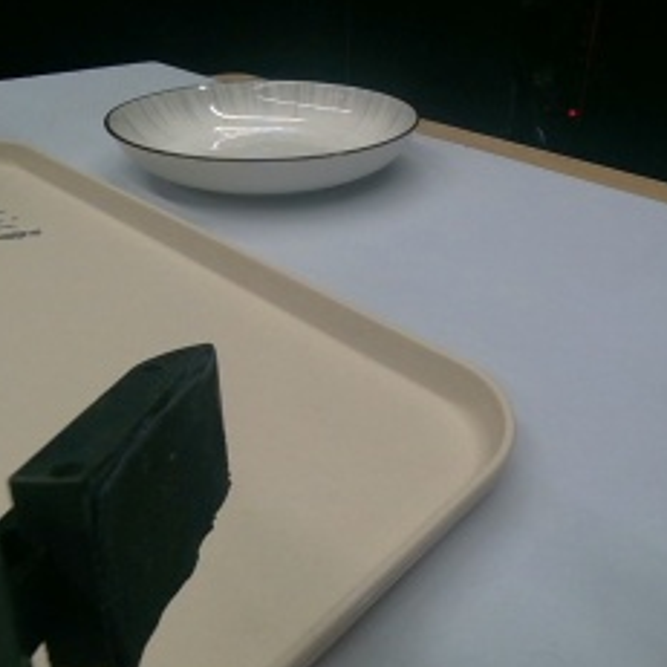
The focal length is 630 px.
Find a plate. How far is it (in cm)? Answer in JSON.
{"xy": [261, 128], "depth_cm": 43.9}
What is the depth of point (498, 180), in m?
0.382
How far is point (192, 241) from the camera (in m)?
0.271
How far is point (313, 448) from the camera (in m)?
0.181
